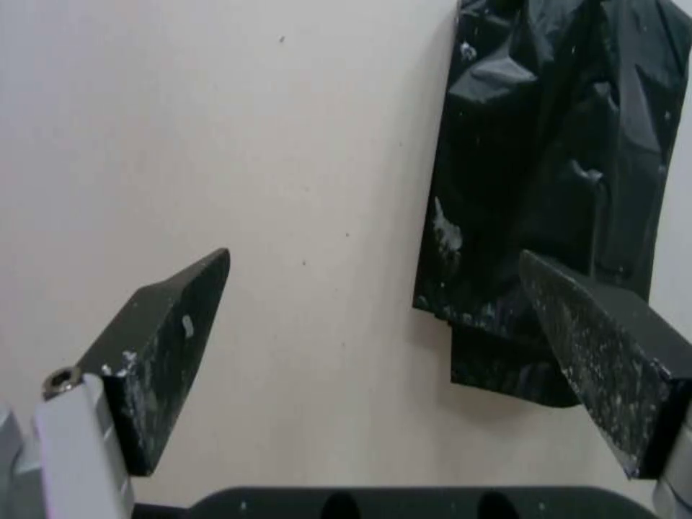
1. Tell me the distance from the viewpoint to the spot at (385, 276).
54.4 centimetres.
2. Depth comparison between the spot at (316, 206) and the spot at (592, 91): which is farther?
The spot at (316, 206).
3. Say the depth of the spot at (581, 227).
40.0 centimetres.
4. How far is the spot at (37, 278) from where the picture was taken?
55.4 centimetres.
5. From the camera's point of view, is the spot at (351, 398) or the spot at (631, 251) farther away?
The spot at (351, 398).
